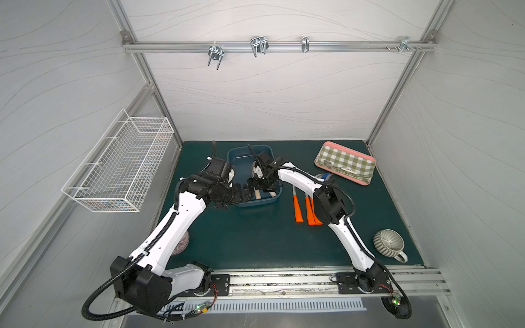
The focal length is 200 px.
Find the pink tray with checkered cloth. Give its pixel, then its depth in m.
(354, 165), 1.120 m
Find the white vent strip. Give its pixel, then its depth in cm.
(215, 305), 71.4 cm
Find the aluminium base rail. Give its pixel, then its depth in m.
(256, 283), 0.767 m
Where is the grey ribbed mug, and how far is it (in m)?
(390, 243), 0.847 m
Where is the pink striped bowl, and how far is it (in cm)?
(183, 243), 83.6 cm
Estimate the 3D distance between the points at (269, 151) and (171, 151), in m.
0.598
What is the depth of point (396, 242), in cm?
83.1
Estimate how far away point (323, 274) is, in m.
0.786
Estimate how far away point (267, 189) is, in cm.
90.8
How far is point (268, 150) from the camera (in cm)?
110.9
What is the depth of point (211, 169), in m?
0.593
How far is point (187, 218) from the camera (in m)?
0.467
